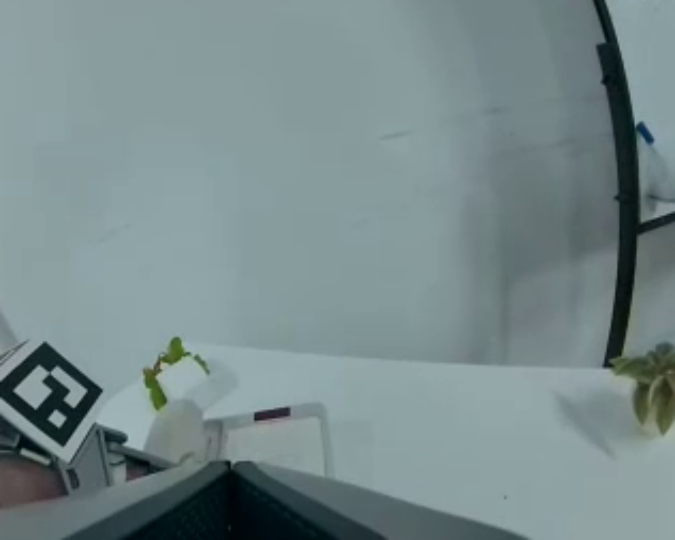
Operator: What depth would a depth sensor at the camera report for pixel (193, 97)?
Robot: 0.628 meters
Operator: Is pixel (120, 404) more in the foreground than pixel (99, 86)?
Robot: yep
Operator: Depth to pixel (248, 376), please.
Robot: 0.489 meters
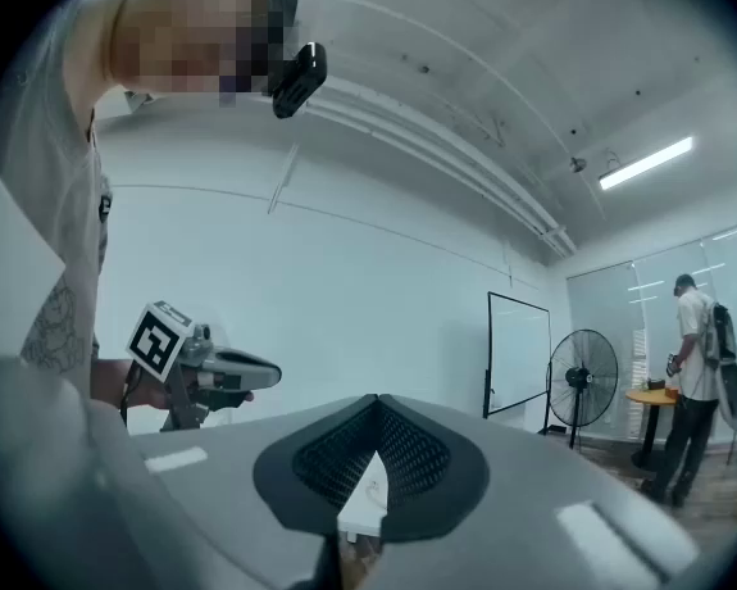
Operator: What depth would a depth sensor at the camera report for pixel (418, 159)?
Robot: 1.863 meters
Operator: Is pixel (401, 282) more in the foreground than pixel (512, 240)?
Robot: yep
Operator: Depth to pixel (464, 303), please.
Robot: 1.584 meters
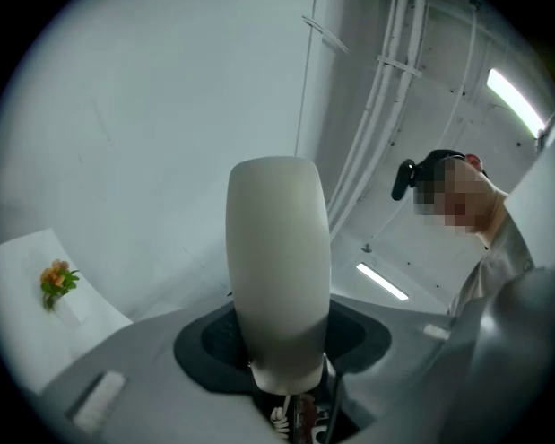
Operator: What depth would a depth sensor at the camera report for pixel (370, 192)?
Robot: 2.289 meters
Operator: Is pixel (389, 195) more in the foreground than pixel (359, 285)?
Robot: yep
Operator: Depth to pixel (354, 147), please.
Robot: 1.199 meters
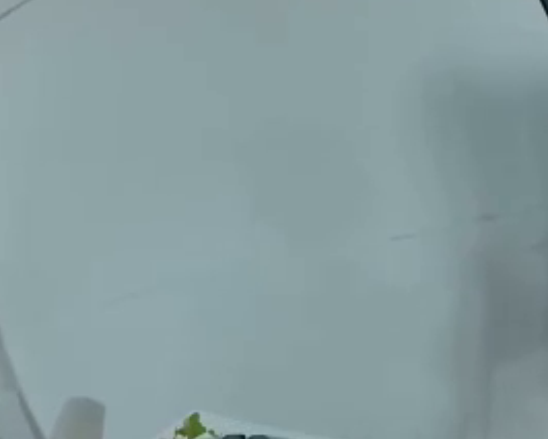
Operator: What depth would a depth sensor at the camera report for pixel (190, 174)?
Robot: 0.774 meters
Operator: Is pixel (423, 413) more in the foreground than pixel (56, 21)?
Robot: yep
Operator: Depth to pixel (277, 421), please.
Robot: 0.719 meters
